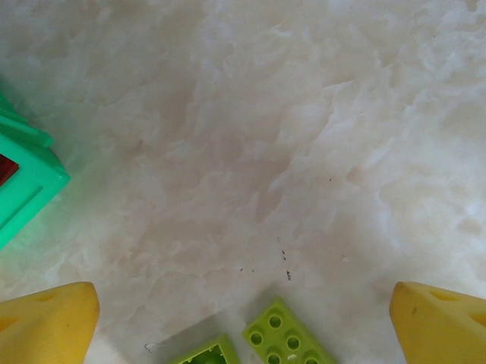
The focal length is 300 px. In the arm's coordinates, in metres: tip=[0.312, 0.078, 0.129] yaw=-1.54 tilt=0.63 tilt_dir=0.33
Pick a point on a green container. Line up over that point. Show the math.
Green container: pixel (41, 176)
Going straight down, the gripper lands at: (280, 259)
Gap right in the picture ≈ -0.162 m
Gap up in the picture ≈ 0.059 m
Picture right, in the arm's axes = (cos(yaw), sin(yaw)) = (cos(-1.54), sin(-1.54)) = (0.031, -1.000)
Picture up, in the arm's axes = (-sin(yaw), cos(yaw)) = (1.000, 0.031)
Move = gap right × picture right + gap up × picture up = -0.162 × (0.031, -1.000) + 0.059 × (1.000, 0.031) = (0.054, 0.164) m
Goal = tip + move = (0.312, 0.078) + (0.054, 0.164) = (0.366, 0.242) m
Distance to move = √(0.054² + 0.164²) = 0.173 m
Already lined up (within 0.02 m)? 0.173 ≥ 0.02, so no
